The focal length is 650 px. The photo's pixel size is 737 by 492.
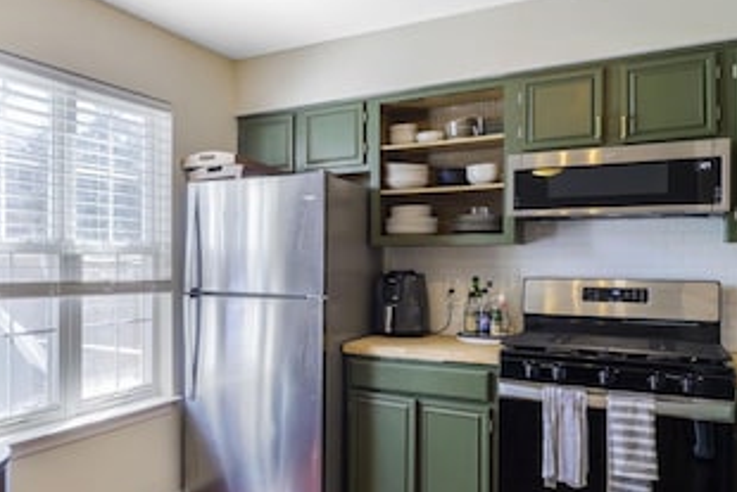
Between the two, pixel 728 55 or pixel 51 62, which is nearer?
pixel 51 62

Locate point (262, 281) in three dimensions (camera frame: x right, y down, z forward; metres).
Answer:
(-0.54, 0.18, 3.18)

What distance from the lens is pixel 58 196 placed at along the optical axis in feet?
8.73

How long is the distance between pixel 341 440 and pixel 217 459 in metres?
0.65

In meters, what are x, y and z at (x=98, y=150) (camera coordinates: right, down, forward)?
(-1.29, -0.45, 2.90)

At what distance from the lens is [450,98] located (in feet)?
11.9

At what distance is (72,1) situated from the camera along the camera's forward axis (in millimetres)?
2740

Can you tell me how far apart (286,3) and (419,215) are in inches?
50.0

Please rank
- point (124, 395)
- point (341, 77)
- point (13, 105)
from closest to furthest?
point (13, 105)
point (124, 395)
point (341, 77)

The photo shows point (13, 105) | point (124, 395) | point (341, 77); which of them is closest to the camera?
point (13, 105)

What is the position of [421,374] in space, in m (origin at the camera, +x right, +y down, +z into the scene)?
(0.21, 0.60, 3.14)

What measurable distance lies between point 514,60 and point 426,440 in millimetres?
1863

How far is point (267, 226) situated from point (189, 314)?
25.4 inches

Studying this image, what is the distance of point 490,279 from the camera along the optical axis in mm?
3628

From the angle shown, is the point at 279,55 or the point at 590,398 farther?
the point at 279,55

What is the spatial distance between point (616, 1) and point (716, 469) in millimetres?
1985

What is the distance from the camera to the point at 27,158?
252 centimetres

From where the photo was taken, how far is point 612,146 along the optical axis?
3.22 metres

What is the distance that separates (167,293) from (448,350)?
1.45 meters

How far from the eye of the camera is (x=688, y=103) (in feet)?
10.3

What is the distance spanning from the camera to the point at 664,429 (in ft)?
8.88

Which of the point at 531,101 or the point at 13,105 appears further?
the point at 531,101

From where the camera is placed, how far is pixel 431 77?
11.6ft
